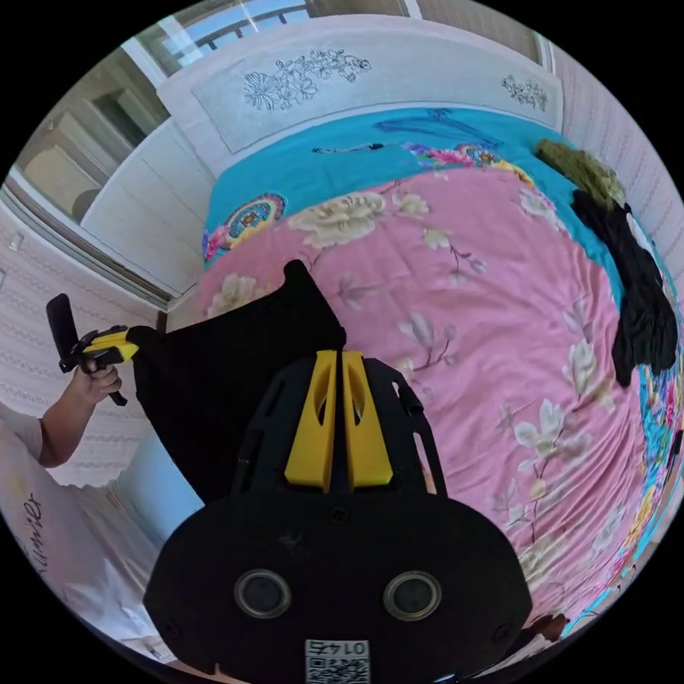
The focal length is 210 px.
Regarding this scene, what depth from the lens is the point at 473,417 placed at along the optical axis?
8.90 inches

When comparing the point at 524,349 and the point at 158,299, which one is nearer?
the point at 524,349

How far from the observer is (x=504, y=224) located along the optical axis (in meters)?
0.285

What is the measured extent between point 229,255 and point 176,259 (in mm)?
1061

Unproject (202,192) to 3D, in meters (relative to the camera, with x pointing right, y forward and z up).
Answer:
(-0.690, 0.752, 0.753)

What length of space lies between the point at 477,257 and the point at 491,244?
0.047 m

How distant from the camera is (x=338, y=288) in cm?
31.5

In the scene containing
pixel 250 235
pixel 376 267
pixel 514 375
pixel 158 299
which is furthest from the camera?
pixel 158 299

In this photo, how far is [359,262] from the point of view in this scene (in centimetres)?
32.2

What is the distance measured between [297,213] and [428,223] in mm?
265

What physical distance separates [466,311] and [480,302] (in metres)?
0.029

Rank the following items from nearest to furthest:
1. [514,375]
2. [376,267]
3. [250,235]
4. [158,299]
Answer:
[514,375], [376,267], [250,235], [158,299]

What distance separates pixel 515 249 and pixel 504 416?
0.905ft

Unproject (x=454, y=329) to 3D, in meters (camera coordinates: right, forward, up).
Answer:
(0.151, 0.259, 0.018)

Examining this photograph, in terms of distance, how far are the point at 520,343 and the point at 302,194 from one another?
20.89 inches

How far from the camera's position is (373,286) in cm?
30.4

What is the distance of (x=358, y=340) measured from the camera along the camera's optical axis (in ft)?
0.931

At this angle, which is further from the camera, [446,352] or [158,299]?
[158,299]

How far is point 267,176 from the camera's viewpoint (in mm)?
496

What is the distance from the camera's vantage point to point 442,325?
10.37 inches

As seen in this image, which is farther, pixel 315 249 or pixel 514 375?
pixel 315 249

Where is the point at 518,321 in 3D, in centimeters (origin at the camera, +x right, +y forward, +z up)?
(25.8, 24.0, 3.3)

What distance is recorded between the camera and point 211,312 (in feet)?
1.208
